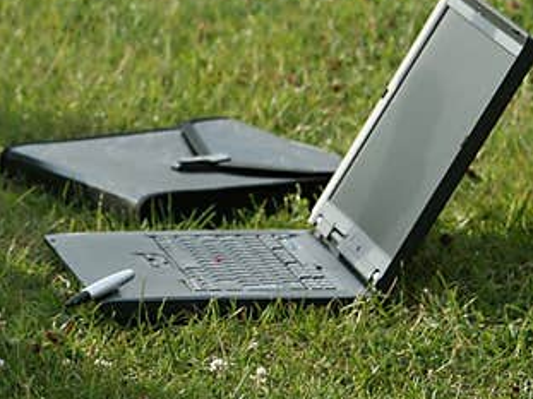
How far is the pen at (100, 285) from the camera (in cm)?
935.9
